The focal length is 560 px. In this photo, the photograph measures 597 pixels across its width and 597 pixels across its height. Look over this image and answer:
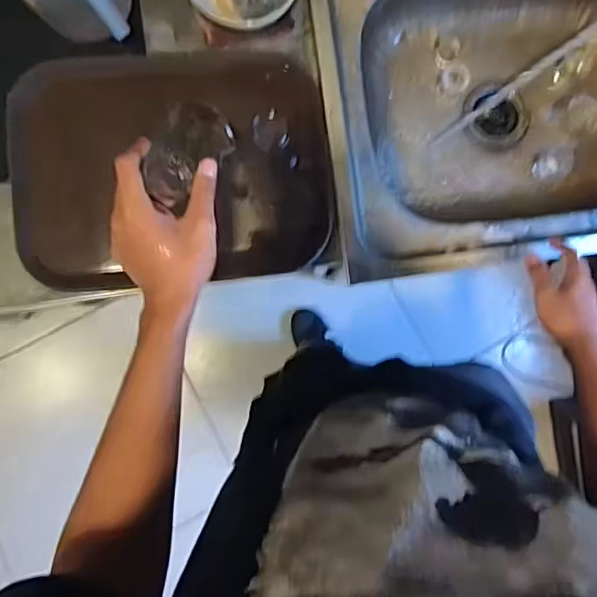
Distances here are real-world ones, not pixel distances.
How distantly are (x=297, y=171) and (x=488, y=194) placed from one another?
1.079 feet

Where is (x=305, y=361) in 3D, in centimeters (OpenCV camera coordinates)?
(1.1, 7.6, 70.1)

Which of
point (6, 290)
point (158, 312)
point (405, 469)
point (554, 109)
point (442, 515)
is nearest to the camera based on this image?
point (442, 515)

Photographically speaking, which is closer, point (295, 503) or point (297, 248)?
point (295, 503)

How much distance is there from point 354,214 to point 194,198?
292mm

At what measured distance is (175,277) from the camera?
499mm

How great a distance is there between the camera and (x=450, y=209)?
2.884 ft

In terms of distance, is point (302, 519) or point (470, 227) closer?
point (302, 519)

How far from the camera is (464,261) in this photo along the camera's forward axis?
74.7 centimetres

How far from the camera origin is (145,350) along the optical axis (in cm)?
49.4

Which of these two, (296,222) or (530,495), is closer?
(530,495)

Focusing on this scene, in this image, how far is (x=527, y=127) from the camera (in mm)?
869

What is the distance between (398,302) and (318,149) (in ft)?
2.715

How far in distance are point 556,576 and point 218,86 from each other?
27.94 inches

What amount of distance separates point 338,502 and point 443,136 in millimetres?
709

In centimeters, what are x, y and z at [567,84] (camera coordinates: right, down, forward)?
(43.8, -34.9, 84.3)

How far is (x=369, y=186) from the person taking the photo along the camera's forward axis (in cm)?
74.3

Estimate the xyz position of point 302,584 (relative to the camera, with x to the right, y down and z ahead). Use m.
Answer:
(0.003, 0.112, 0.232)

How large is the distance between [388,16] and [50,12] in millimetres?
475

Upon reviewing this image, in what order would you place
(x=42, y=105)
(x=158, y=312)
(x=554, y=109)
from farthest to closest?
(x=554, y=109), (x=42, y=105), (x=158, y=312)

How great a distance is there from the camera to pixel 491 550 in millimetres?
242

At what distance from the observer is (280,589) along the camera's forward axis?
23.2 cm

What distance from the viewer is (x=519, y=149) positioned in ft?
2.849
